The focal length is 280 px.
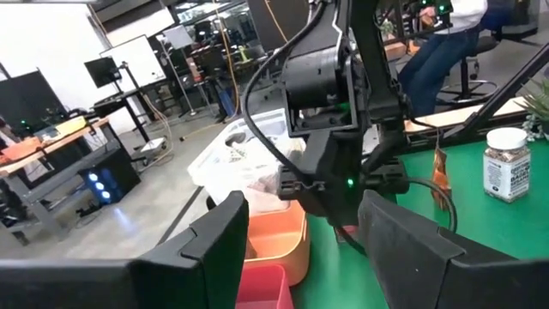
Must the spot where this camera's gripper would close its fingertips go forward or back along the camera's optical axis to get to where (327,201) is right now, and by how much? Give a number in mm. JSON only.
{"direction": "forward", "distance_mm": 163}

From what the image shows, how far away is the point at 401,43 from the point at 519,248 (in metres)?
1.724

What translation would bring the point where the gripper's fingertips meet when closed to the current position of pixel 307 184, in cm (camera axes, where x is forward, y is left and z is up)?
(15.5, -1.9, -0.7)

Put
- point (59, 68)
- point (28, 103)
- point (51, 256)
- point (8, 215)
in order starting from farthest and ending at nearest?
point (59, 68) → point (28, 103) → point (8, 215) → point (51, 256)

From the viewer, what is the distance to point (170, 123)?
5.709m

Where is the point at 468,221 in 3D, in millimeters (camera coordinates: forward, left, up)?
(423, -294, -98)

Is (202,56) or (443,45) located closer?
(443,45)

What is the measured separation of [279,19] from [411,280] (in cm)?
442.1

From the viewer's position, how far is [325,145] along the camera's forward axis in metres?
0.258

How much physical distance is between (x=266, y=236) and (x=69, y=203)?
3.541 metres

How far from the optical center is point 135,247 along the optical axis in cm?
229.5

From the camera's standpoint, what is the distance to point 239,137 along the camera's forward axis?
57.0 centimetres

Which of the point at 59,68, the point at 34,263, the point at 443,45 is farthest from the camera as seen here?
the point at 59,68

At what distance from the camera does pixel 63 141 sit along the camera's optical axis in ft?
9.980

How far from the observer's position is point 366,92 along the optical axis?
0.898 feet

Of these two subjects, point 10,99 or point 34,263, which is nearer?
point 34,263

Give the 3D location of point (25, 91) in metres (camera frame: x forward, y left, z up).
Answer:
(3.326, 3.046, 0.793)

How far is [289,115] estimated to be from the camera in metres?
0.297

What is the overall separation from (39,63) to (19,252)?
2.537m

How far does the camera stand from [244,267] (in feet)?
1.283

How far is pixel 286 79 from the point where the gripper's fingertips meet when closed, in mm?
200

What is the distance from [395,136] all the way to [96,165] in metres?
3.435

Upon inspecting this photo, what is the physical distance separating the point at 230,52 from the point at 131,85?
1.664 m

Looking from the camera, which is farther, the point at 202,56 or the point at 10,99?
the point at 202,56

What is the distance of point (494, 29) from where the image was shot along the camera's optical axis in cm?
233.8

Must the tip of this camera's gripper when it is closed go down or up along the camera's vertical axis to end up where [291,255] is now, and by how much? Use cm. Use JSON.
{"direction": "down", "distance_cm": 11.5}

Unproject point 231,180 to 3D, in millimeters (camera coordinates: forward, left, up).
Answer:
(502, 83, -43)
